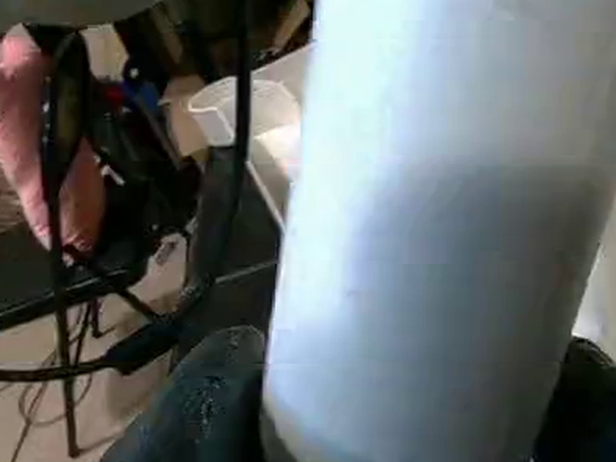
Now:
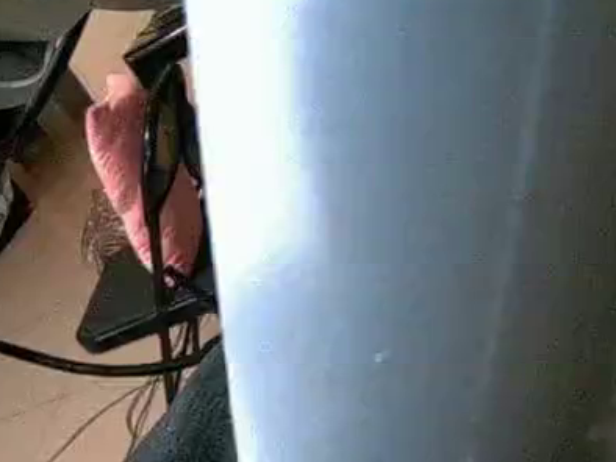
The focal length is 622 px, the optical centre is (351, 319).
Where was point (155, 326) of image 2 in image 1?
[52, 307]
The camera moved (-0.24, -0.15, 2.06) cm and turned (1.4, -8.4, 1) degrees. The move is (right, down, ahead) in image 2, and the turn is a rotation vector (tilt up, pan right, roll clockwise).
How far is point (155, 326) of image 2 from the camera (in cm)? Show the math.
Same point in image 1: (52, 307)
Lens distortion: small
Corrected for the turn = (52, 307) rotated by (-1.4, 8.4, -1) degrees = (158, 327)
Disparity in x = 158 - 155 = 3 px, too small to triangulate
Estimated depth ≈ 116.6 cm
